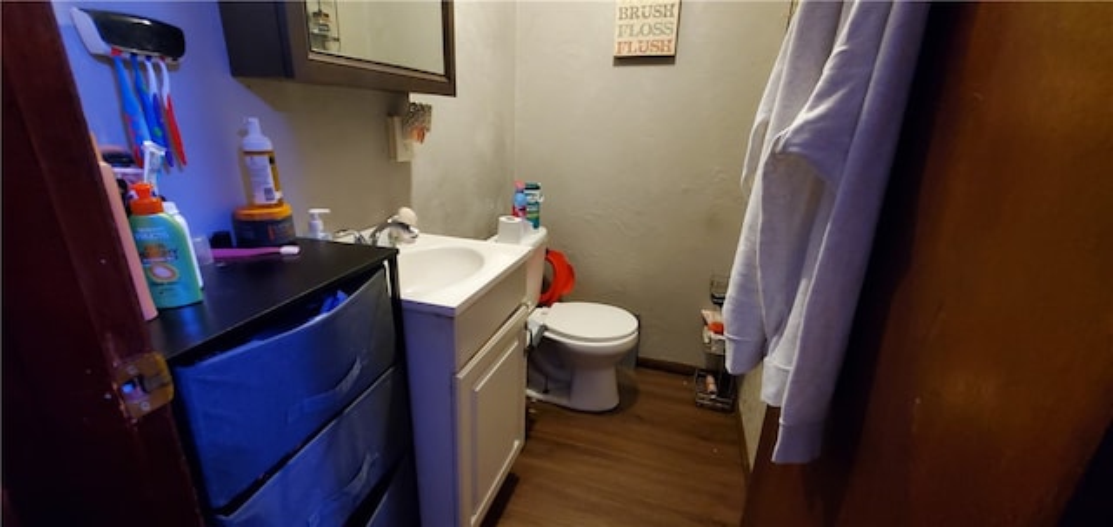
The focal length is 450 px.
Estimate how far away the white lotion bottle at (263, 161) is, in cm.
87.8
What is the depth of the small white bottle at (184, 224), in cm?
66.3
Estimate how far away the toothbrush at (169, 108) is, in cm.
75.6
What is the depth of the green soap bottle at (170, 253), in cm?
63.1
